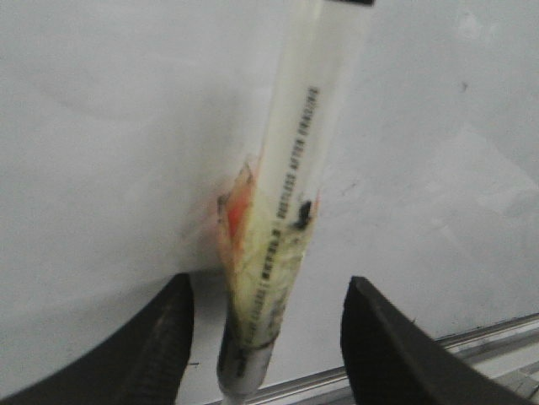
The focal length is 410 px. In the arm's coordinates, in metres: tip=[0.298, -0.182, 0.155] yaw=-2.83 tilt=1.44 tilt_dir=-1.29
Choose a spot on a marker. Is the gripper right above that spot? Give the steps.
Marker: at (270, 207)
Going straight down, the gripper lands at: (268, 304)
Offset right in the picture ≈ -0.008 m
Offset up in the picture ≈ -0.010 m (measured parallel to the ground, though from here the point appears above the landing spot)
Picture right, in the arm's axes = (cos(yaw), sin(yaw)) = (cos(-2.83), sin(-2.83)) = (-0.952, -0.307)
Picture up, in the arm's axes = (-sin(yaw), cos(yaw)) = (0.307, -0.952)
Move = offset right × picture right + offset up × picture up = -0.008 × (-0.952, -0.307) + (-0.010) × (0.307, -0.952) = (0.005, 0.012) m
Goal = tip + move = (0.298, -0.182) + (0.005, 0.012) = (0.303, -0.170) m
Length of the move = √(0.005² + 0.012²) = 0.013 m
Lined up (within 0.02 m)? 0.013 < 0.02, so yes
